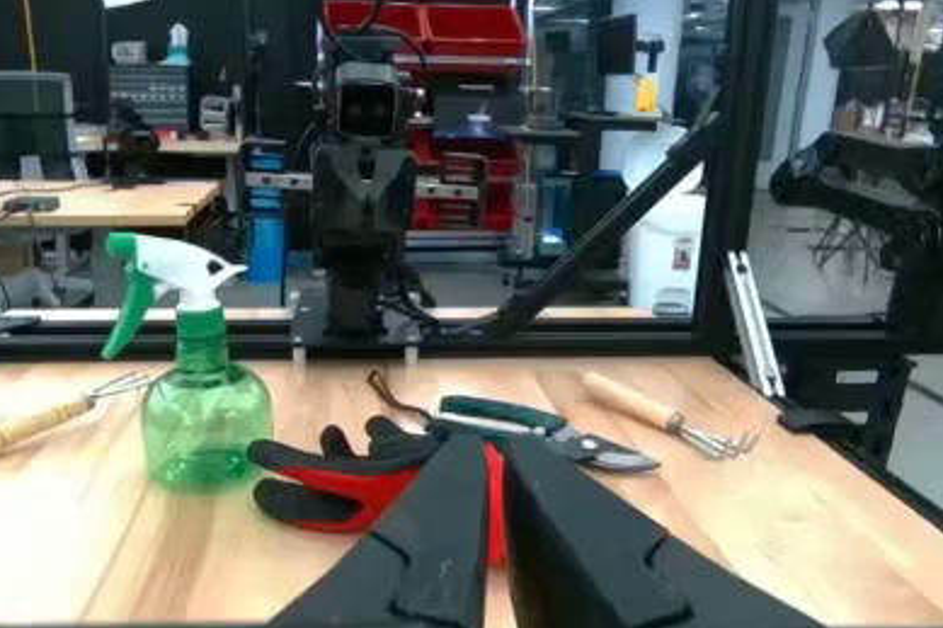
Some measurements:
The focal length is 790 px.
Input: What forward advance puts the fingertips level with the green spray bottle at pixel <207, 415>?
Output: 35.7 centimetres
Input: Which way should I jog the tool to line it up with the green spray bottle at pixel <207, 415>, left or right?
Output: Left
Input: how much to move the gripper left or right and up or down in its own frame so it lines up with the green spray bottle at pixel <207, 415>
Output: Left 15.1 centimetres, down 15.9 centimetres
